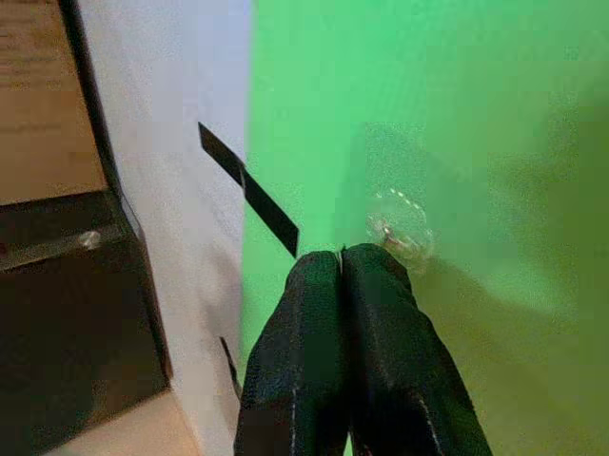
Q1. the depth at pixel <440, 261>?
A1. 105mm

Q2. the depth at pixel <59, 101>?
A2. 497mm

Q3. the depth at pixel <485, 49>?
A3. 79mm

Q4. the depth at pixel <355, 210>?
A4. 129mm

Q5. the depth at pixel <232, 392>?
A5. 376mm

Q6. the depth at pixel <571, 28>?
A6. 67mm

